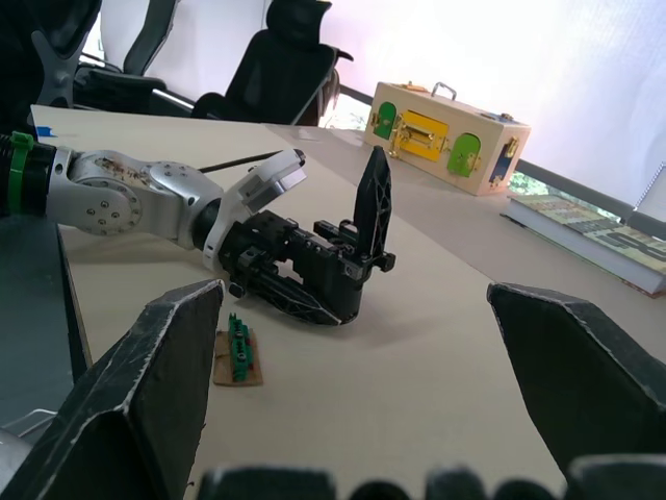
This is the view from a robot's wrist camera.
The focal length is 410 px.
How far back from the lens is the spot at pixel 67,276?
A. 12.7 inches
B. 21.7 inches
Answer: A
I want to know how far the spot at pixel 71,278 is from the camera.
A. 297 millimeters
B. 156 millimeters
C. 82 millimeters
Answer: A
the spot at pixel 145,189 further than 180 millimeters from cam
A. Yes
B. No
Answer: A
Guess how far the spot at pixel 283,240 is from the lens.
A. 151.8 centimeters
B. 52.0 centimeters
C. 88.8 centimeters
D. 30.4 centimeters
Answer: D
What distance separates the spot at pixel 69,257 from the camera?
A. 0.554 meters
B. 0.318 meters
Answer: B
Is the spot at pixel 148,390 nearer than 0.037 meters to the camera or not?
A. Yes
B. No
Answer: B
